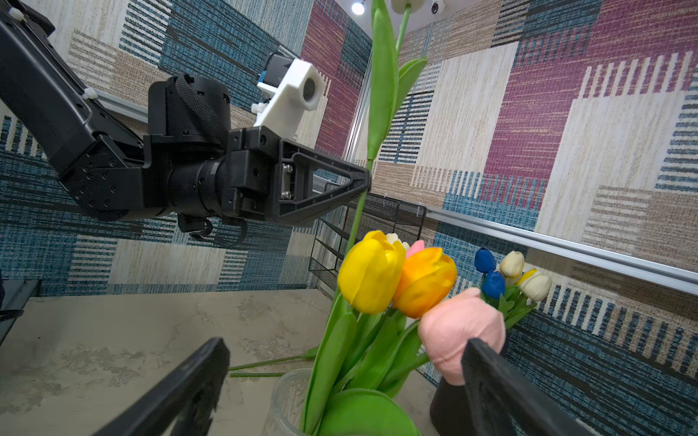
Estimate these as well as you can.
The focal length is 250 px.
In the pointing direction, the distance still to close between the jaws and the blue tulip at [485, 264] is 29 cm.
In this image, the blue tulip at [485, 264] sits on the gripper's right.
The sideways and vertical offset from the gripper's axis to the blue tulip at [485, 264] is 26 cm right and 18 cm down.
